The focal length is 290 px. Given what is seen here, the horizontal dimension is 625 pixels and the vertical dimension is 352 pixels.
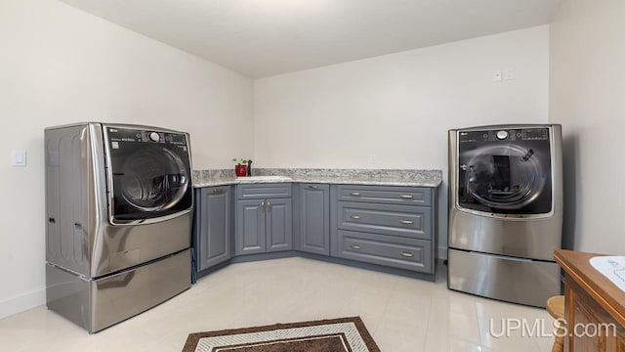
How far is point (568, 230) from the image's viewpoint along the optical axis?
235cm

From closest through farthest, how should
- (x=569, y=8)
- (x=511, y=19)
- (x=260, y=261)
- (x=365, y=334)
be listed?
(x=365, y=334) → (x=569, y=8) → (x=511, y=19) → (x=260, y=261)

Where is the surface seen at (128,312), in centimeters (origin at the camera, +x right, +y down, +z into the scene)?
(-133, 99, 211)

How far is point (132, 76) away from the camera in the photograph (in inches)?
112

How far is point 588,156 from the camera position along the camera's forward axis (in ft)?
6.53

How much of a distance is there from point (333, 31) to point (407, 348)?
2730mm

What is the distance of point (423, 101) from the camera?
3338mm

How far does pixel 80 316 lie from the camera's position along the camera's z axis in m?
1.98

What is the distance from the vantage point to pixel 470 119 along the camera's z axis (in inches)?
123

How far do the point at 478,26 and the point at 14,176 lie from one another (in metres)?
4.12

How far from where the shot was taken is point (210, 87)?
3.68 metres

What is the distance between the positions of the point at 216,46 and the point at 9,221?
2.37 meters

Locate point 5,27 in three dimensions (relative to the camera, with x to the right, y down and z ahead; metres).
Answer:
(-2.20, -1.06, 2.08)

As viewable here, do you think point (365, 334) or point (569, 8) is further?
point (569, 8)

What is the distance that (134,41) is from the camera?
9.37ft

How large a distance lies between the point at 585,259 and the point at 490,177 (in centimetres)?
151

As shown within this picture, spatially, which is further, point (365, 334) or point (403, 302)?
point (403, 302)

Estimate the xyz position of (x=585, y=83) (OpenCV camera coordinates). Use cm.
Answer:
(187, -63, 199)

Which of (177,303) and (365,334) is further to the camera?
(177,303)

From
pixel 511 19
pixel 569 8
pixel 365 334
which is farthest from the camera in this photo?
pixel 511 19

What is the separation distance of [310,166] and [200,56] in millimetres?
1928

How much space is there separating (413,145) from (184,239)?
2623 mm

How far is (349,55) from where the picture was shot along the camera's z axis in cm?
351
